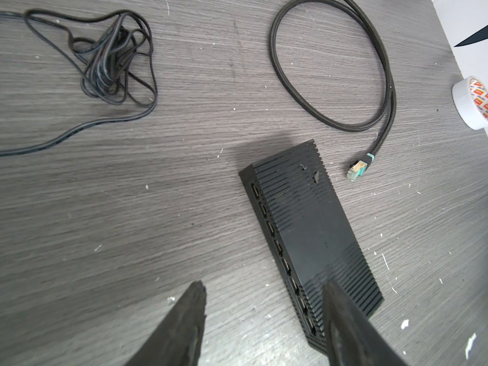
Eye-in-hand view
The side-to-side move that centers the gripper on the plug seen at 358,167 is 0.103 m right.
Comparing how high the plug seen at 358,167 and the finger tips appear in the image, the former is higher.
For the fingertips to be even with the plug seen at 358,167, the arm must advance 0.144 m.
